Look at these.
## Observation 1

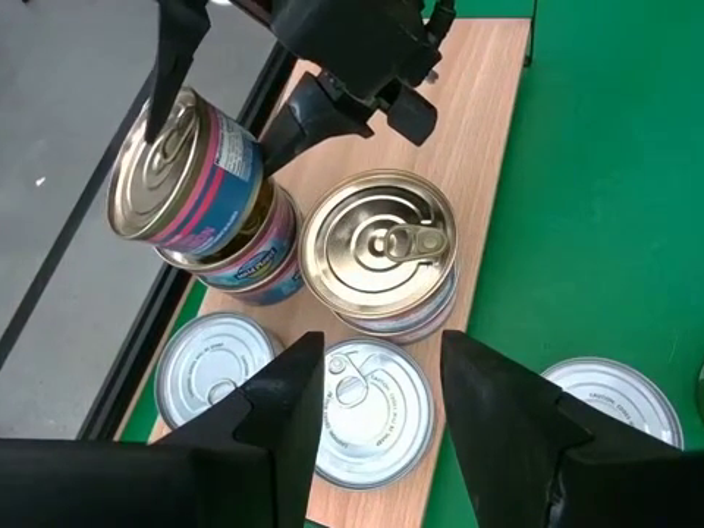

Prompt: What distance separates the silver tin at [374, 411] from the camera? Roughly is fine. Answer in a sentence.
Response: The camera sees the silver tin at [374, 411] at a depth of 11 inches.

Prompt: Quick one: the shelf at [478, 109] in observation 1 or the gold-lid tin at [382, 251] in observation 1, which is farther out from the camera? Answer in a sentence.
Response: Checking the gold-lid tin at [382, 251] in observation 1 against the shelf at [478, 109] in observation 1, the farther from the camera turns out to be the shelf.

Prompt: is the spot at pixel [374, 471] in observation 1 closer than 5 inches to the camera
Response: No

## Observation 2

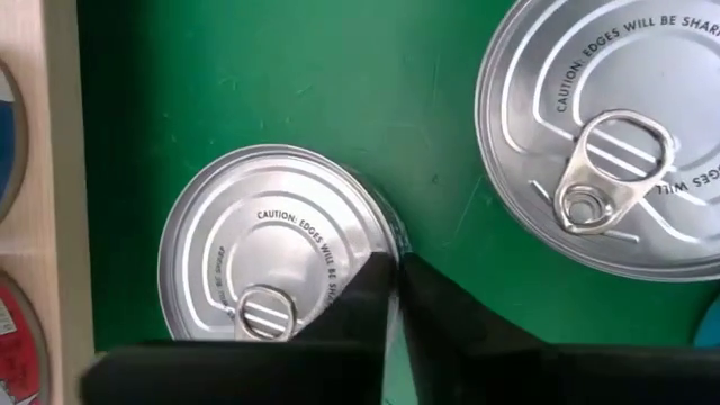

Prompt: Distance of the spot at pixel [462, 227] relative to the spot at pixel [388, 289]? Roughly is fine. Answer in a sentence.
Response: The direct distance between the spot at pixel [388, 289] and the spot at pixel [462, 227] works out to 2 inches.

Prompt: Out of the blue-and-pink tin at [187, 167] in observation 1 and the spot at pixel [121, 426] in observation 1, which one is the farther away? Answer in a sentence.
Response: Seen from the camera, of the blue-and-pink tin at [187, 167] in observation 1 and the spot at pixel [121, 426] in observation 1 the further one is the spot at pixel [121, 426] in observation 1.

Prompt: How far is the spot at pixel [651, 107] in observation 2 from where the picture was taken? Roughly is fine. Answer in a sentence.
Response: The range from the camera to the spot at pixel [651, 107] in observation 2 is 3 inches.

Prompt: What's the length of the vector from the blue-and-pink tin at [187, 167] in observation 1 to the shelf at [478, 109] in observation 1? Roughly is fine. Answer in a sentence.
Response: The distance from the blue-and-pink tin at [187, 167] in observation 1 to the shelf at [478, 109] in observation 1 is 9 inches.

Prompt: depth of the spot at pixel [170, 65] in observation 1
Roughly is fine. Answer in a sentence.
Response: Judging by eye, the spot at pixel [170, 65] in observation 1 is 8 inches from the camera.

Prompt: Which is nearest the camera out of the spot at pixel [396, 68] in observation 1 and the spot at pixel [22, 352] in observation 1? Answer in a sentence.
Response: Comparing the spot at pixel [396, 68] in observation 1 and the spot at pixel [22, 352] in observation 1, the smaller distance from the camera belongs to the spot at pixel [396, 68] in observation 1.

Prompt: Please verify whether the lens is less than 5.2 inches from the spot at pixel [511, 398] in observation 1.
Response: Yes

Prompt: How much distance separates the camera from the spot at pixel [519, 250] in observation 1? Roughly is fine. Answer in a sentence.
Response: The camera's distance to the spot at pixel [519, 250] in observation 1 comes out to 14 inches.

